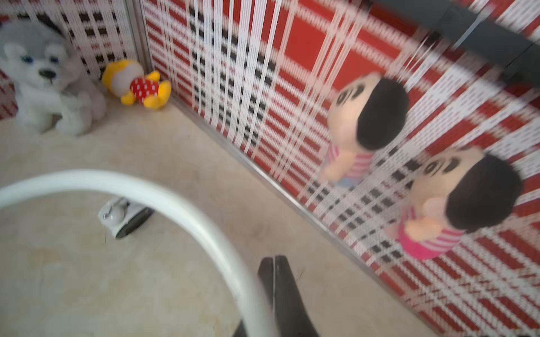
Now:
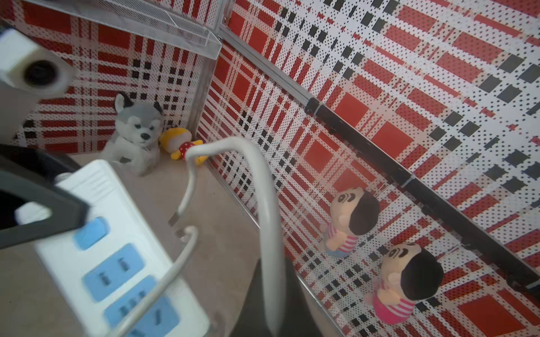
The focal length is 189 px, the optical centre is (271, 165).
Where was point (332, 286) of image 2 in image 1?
[346, 215]
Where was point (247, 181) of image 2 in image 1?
[227, 113]
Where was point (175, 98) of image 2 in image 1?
[98, 16]
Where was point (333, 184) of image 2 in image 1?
[333, 83]
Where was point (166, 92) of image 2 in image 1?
[75, 6]
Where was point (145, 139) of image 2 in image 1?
[50, 77]
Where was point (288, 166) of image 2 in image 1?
[267, 76]
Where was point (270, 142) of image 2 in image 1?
[236, 45]
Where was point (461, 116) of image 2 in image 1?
out of view
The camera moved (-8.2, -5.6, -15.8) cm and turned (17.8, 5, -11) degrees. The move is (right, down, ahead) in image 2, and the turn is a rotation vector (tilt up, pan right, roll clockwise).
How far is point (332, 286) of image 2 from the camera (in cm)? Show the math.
Same point in image 1: (346, 215)
Lens distortion: small, but non-square pixels can throw off triangulation
Depth ≈ 62.1 cm
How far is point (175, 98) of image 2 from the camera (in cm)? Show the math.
Same point in image 1: (98, 16)
Lens distortion: small, but non-square pixels can throw off triangulation
Depth ≈ 74.1 cm
